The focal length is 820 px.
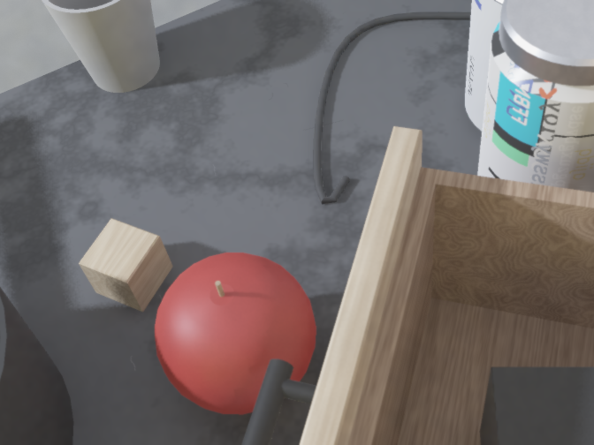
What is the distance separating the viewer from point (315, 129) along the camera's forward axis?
0.53m

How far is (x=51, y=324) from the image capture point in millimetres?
467

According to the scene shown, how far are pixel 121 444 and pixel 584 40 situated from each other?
0.29 meters

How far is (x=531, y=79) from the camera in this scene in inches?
13.73

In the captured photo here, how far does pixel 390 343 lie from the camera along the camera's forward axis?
1.026ft

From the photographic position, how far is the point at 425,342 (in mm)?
418

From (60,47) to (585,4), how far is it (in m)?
0.49

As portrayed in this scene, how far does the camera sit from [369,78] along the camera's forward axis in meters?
0.55

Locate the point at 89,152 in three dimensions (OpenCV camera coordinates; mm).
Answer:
(-137, -46, 542)

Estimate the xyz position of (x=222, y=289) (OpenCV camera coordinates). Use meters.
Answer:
(-0.034, 0.030, 0.374)

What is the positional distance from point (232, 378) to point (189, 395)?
0.03 meters

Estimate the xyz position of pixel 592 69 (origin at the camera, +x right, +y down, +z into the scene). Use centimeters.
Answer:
(11.8, -6.1, 33.1)

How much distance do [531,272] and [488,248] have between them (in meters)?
0.03

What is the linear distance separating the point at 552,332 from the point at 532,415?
0.340ft

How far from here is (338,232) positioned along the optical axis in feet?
1.58

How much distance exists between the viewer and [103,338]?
457 millimetres

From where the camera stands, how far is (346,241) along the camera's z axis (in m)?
0.48
